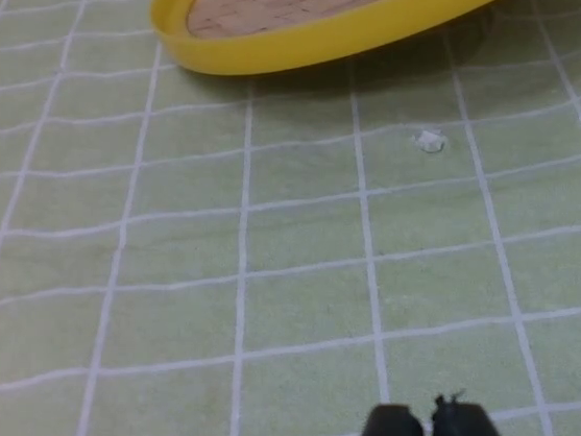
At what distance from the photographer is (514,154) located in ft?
1.24

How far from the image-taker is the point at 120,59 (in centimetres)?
49.1

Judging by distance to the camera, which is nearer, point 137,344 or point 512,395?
point 512,395

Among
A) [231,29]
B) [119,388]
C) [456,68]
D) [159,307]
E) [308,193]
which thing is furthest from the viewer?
[231,29]

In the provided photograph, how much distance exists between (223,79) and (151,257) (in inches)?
4.88

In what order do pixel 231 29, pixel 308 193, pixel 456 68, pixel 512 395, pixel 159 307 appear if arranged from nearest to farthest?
pixel 512 395 → pixel 159 307 → pixel 308 193 → pixel 456 68 → pixel 231 29

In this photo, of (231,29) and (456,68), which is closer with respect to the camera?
(456,68)

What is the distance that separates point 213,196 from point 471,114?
11.6cm

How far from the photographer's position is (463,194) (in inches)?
14.28

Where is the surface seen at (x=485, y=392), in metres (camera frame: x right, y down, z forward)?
(0.061, 0.055, 0.289)

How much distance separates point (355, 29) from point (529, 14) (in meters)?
0.14

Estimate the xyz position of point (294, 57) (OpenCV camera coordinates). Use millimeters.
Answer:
(2, -63, 376)

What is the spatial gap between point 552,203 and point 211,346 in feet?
0.45

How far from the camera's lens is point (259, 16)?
1.571ft

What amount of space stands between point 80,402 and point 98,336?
0.096 ft

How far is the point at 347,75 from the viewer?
444mm

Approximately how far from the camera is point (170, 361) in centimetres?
32.4

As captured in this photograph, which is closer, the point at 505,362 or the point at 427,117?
the point at 505,362

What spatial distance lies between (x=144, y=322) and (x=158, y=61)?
18.5cm

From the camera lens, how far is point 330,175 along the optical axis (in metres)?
0.39

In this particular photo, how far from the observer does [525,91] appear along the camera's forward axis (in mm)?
409

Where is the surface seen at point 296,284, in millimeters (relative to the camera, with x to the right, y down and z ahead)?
(2, 24, 342)

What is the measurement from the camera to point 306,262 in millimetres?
350
